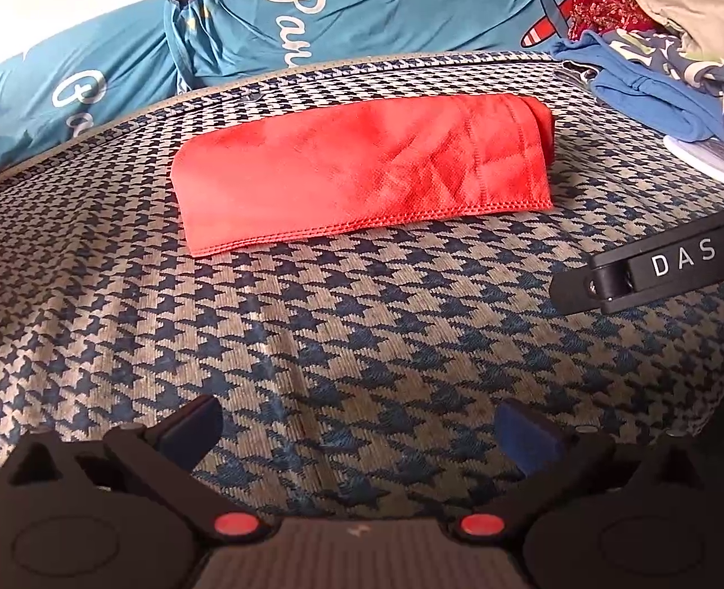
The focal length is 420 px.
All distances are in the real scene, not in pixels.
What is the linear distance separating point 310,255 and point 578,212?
7.60 inches

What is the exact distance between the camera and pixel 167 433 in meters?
0.098

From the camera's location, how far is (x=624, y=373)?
0.184 metres

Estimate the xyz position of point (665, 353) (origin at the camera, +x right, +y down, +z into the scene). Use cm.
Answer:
(17.1, 3.2, 19.0)

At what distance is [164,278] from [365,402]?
157 mm

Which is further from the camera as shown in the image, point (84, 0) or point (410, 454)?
point (84, 0)

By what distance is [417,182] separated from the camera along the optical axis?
23.7 centimetres

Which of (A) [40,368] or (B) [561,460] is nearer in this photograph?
(B) [561,460]

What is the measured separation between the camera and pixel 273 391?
180 millimetres

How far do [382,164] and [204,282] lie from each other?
126 mm

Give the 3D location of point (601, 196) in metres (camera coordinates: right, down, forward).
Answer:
(0.184, -0.076, 0.279)

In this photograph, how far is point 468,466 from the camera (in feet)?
0.512

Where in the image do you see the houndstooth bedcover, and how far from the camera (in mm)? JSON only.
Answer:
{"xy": [354, 317], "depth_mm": 211}

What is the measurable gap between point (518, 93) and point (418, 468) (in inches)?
18.49

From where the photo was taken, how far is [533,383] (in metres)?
0.180

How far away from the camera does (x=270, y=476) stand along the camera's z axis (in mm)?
155

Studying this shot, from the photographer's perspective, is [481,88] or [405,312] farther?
[481,88]

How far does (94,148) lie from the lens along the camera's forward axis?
43.1 centimetres

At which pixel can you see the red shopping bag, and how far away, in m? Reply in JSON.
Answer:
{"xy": [363, 168], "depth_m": 0.235}
